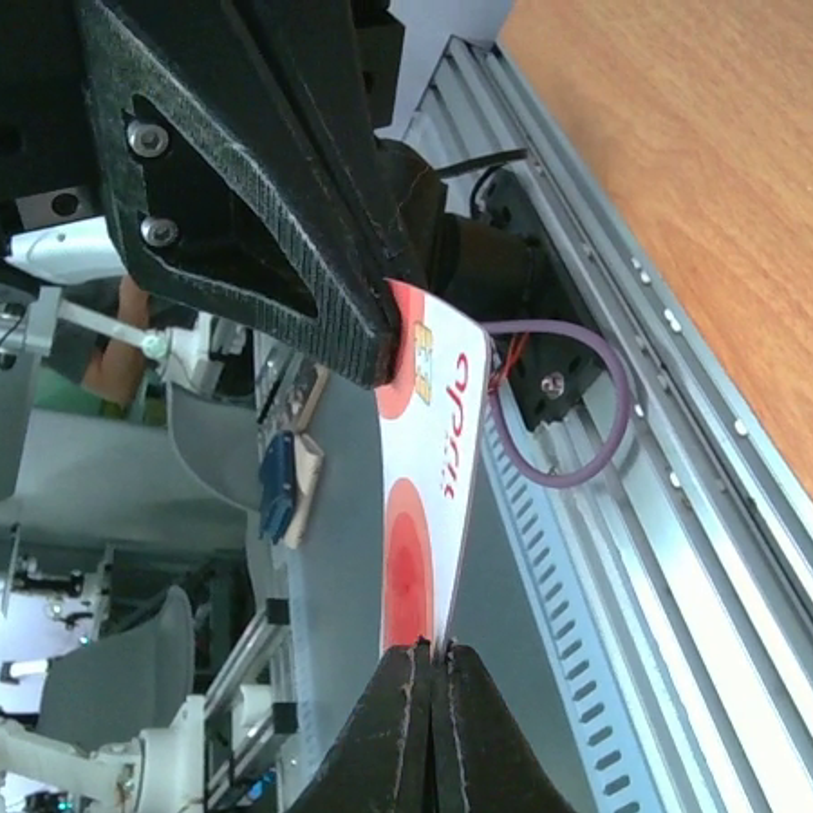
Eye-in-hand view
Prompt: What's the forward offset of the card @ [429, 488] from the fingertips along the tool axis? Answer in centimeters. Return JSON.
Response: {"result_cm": 1.5}

